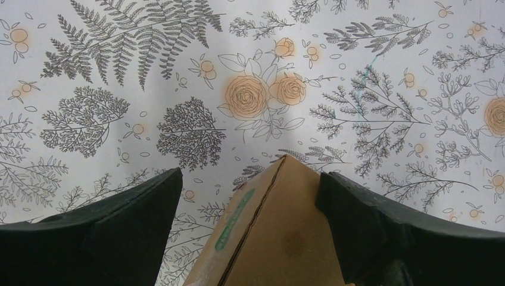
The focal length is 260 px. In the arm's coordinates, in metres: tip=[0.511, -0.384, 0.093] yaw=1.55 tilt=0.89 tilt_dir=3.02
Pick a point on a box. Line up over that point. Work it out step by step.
Box: at (268, 248)
Spot straight below the gripper: (240, 167)
Gap right in the picture ≈ 0.006 m
Gap up in the picture ≈ -0.028 m
Picture right, in the arm's axes = (cos(yaw), sin(yaw)) = (cos(1.55), sin(1.55)) = (0.021, 1.000)
Picture up, in the arm's axes = (-sin(yaw), cos(yaw)) = (-1.000, 0.021)
Move = gap right × picture right + gap up × picture up = 0.006 × (0.021, 1.000) + (-0.028) × (-1.000, 0.021) = (0.028, 0.005) m
Target = tip + move = (0.511, -0.384) + (0.028, 0.005) = (0.539, -0.379) m
Distance to move = √(0.028² + 0.005²) = 0.028 m
Lined up to begin with (within 0.02 m)? 0.028 ≥ 0.02, so no
